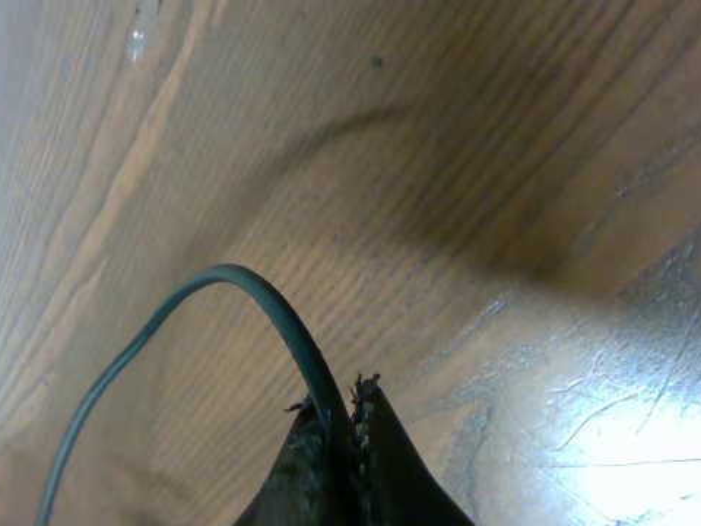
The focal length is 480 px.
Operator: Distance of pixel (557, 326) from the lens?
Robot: The depth is 14.2 cm.
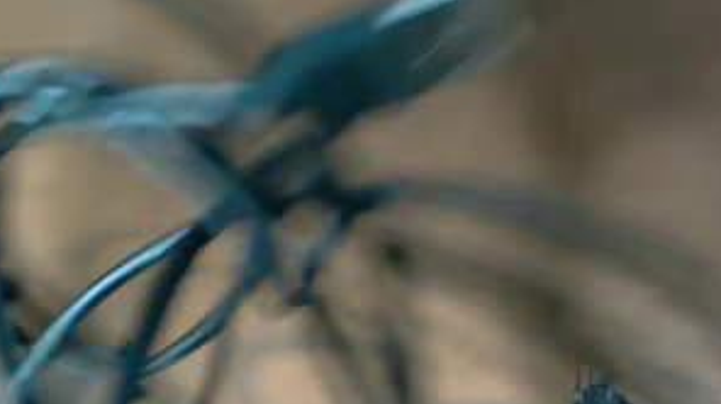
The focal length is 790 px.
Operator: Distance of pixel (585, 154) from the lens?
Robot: The depth is 27.8 cm.
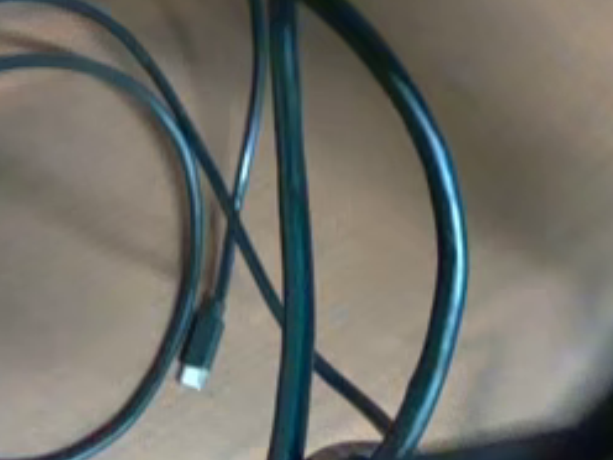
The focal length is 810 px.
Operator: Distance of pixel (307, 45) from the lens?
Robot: The depth is 34.5 cm.
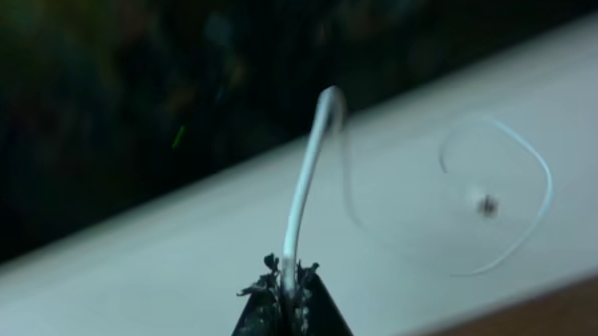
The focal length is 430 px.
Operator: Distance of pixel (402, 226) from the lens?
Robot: The depth is 64.1 cm.
